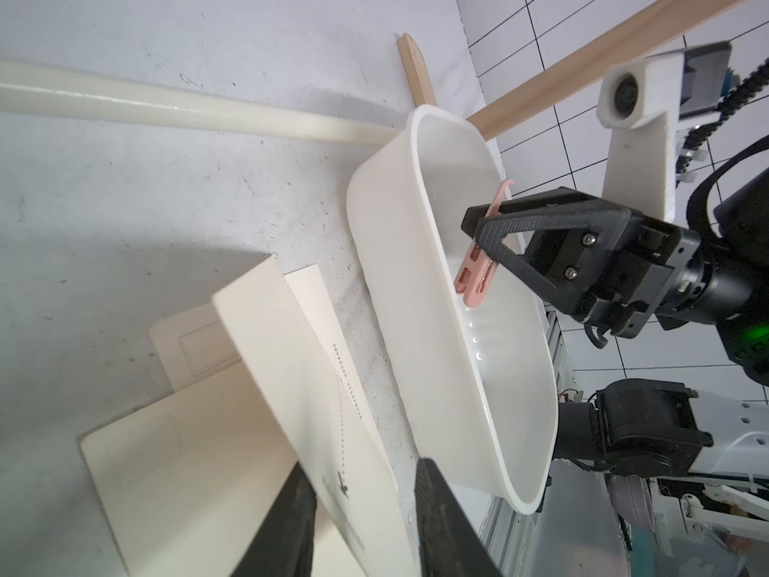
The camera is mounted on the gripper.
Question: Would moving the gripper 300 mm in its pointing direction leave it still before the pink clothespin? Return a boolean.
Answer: false

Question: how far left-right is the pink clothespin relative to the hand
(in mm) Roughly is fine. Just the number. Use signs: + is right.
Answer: +79

